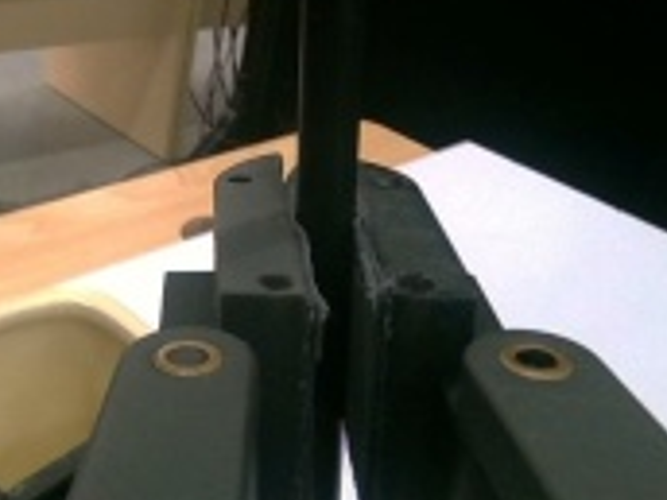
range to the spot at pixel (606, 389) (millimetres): 74
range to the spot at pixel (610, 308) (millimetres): 494
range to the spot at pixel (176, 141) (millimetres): 2037
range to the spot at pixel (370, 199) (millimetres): 102
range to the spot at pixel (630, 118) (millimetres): 1048
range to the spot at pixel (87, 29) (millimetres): 1762
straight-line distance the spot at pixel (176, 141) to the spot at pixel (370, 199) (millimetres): 1992
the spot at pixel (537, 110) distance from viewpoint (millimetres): 1144
